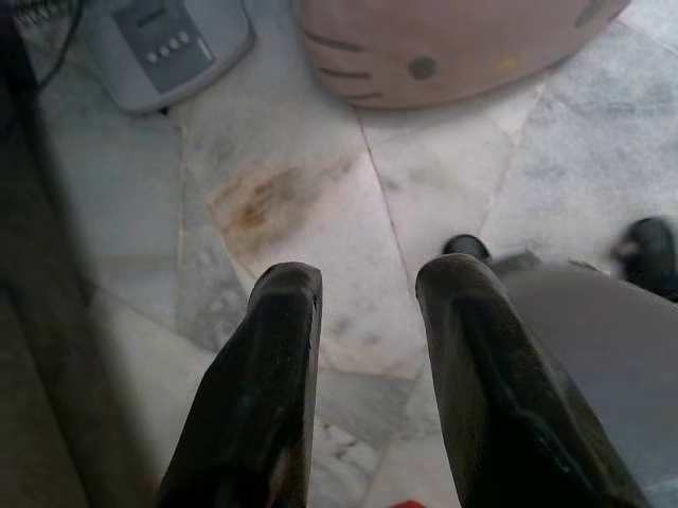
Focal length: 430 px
Please determine whether pixel <421, 82> is closer to the camera than pixel <408, 137>. Return a boolean. True
Has the marble floor at <286, 201> got more than 30cm of space between it and the camera? Return a boolean. True
How far apart, point to point, are pixel <233, 85> and the marble floor at <286, 201>? 19.4cm.
What's the range from the camera to pixel <192, 297>? 66.7cm.
Compute the depth of pixel <233, 85> in camera coordinates. 64.6cm.
Now find how far pixel <192, 297> is from pixel <241, 58>. 37.1cm.
